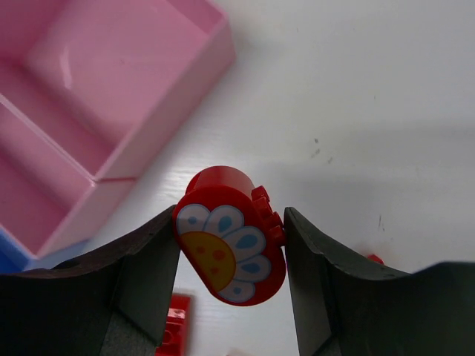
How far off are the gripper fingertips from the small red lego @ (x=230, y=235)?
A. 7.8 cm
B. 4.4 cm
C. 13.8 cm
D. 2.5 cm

D.

